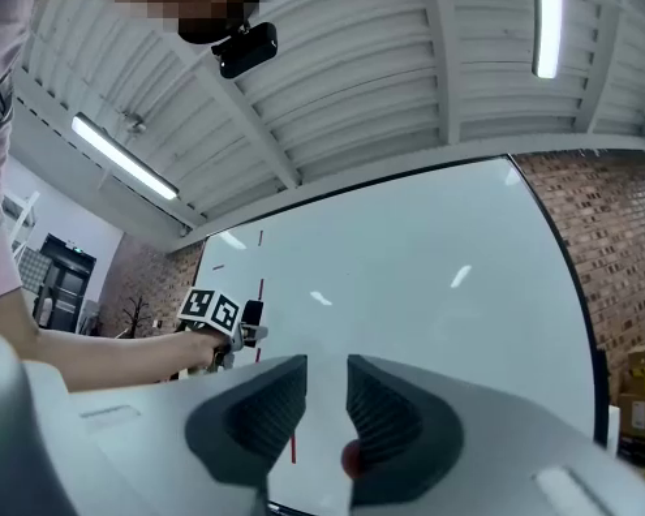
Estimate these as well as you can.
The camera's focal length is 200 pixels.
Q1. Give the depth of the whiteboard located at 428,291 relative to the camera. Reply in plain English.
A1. The estimated depth of the whiteboard located at 428,291 from the camera is 0.38 metres.

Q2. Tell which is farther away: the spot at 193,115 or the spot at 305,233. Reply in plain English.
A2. From the camera's viewpoint, the farther of the spot at 193,115 and the spot at 305,233 is the spot at 193,115.

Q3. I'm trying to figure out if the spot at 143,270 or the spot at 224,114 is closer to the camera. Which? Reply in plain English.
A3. Comparing the spot at 143,270 and the spot at 224,114, the smaller distance from the camera belongs to the spot at 224,114.

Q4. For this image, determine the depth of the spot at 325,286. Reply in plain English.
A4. The depth at the spot at 325,286 is 0.49 metres.

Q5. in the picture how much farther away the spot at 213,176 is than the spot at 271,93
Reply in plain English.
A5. The depth gap between the spot at 271,93 and the farther spot at 213,176 is 0.68 metres.

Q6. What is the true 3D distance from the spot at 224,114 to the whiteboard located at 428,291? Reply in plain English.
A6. Going straight from the spot at 224,114 to the whiteboard located at 428,291 covers 1.90 metres.

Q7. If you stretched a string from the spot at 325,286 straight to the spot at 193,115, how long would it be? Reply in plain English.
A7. Taking depth into account, the spot at 325,286 and the spot at 193,115 are 1.88 metres apart.

